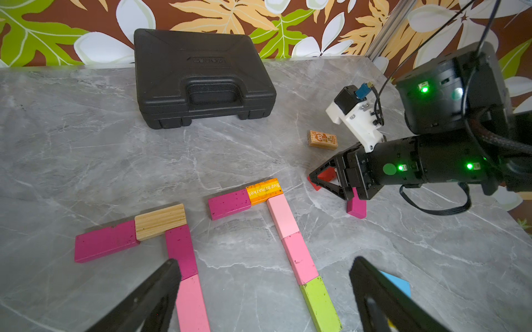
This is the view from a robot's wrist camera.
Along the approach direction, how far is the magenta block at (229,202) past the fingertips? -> 16.3 centimetres
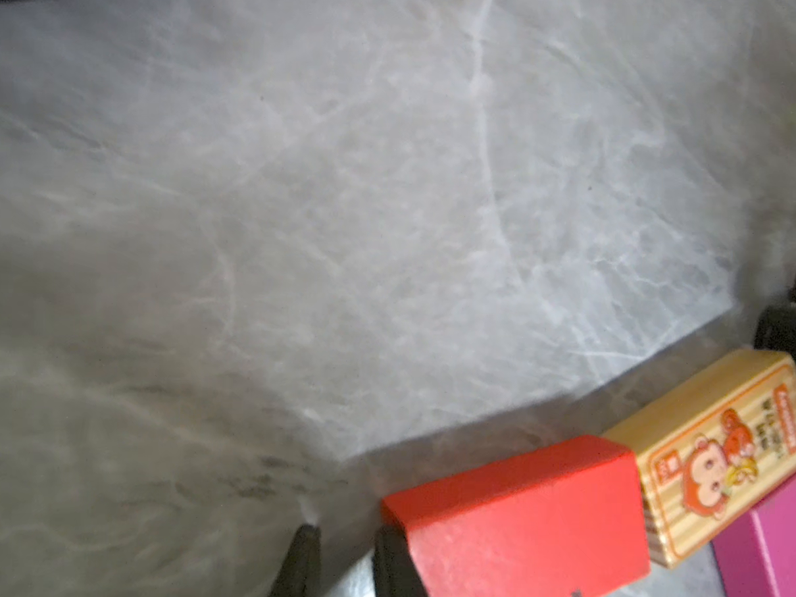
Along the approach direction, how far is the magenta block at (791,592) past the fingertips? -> 1.1 centimetres
